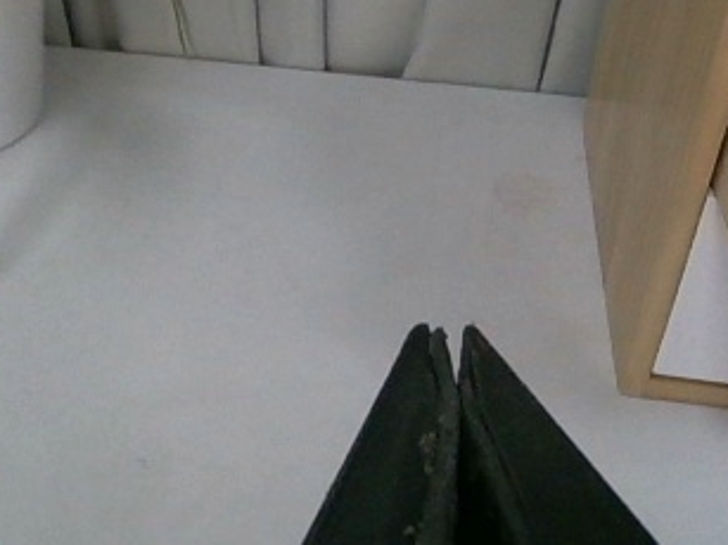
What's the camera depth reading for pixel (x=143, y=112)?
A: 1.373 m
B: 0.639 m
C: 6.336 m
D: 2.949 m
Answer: B
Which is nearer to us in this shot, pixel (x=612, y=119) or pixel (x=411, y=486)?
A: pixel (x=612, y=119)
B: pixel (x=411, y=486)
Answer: B
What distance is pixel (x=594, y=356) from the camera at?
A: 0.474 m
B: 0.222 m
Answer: A
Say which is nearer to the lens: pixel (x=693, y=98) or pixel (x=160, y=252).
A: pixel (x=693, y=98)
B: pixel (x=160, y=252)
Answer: A
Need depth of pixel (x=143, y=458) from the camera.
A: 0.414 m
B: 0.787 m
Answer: A
